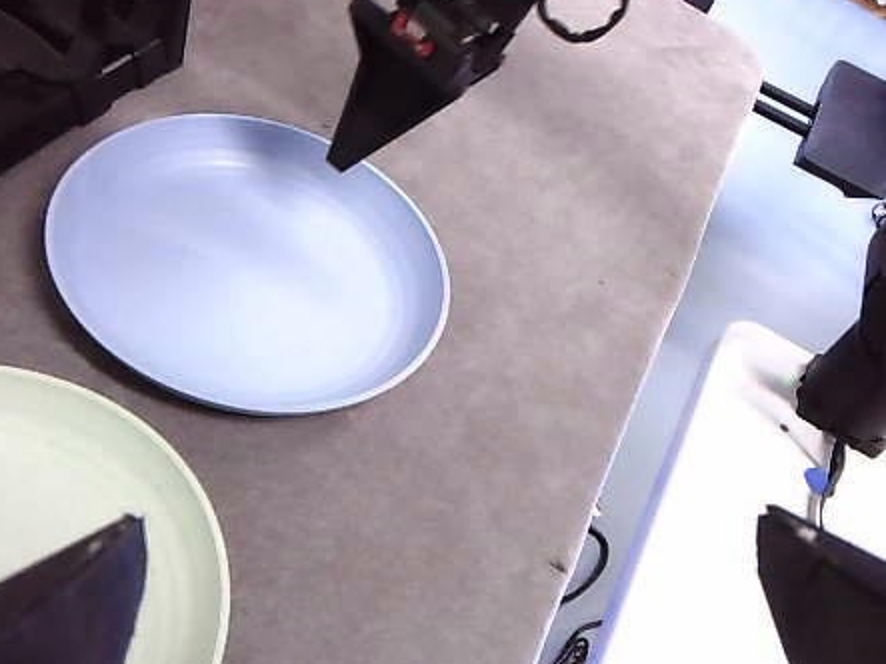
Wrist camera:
> In order to align with the blue plate seen at (263, 281), should the arm translate left or right? Answer in a sentence.
Relative to my fingers, the blue plate seen at (263, 281) is on my left.
> What distance along the pointing axis separates the jaws from the blue plate seen at (263, 281) in millimeters? Answer in a sentence.
Counting only the direction the gripper points, the blue plate seen at (263, 281) is ahead of the jaw tips by 343 mm.
